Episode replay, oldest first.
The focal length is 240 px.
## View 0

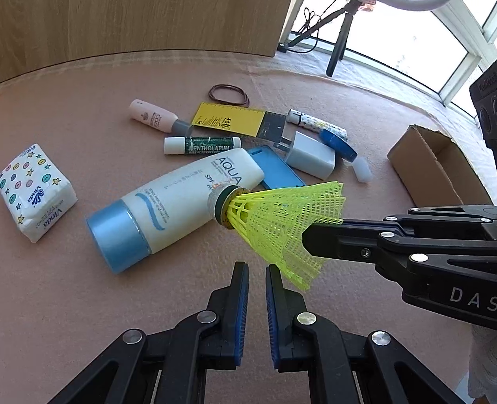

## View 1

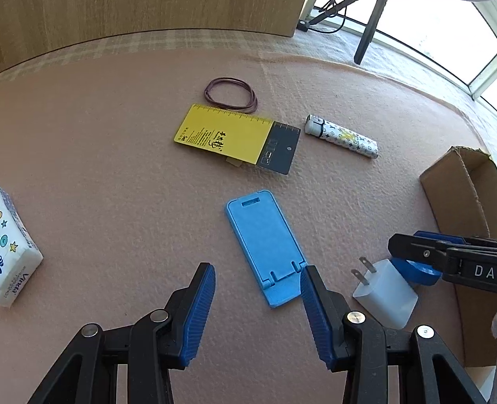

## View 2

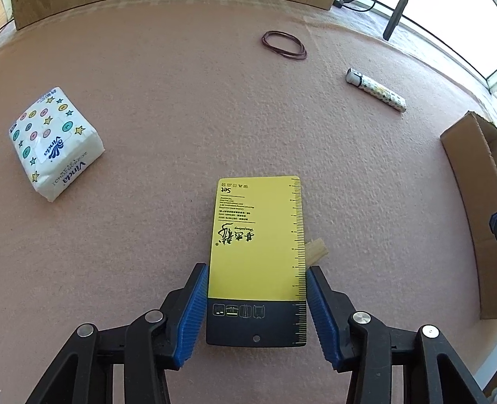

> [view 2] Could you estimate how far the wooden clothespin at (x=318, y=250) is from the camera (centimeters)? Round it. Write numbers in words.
Fourteen centimetres.
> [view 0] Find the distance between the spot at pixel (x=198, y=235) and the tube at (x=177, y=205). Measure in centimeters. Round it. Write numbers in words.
Three centimetres.
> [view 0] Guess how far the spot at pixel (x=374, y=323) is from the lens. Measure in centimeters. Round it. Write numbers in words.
Seventeen centimetres.
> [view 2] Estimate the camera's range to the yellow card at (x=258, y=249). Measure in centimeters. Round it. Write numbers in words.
Twelve centimetres.
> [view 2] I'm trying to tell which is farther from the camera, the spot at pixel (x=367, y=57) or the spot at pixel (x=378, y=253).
The spot at pixel (x=367, y=57).
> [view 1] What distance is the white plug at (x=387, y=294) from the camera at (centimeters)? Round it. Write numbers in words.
Fourteen centimetres.
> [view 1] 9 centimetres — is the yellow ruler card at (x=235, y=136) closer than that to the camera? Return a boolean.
False
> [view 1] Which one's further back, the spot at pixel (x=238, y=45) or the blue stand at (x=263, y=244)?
The spot at pixel (x=238, y=45).
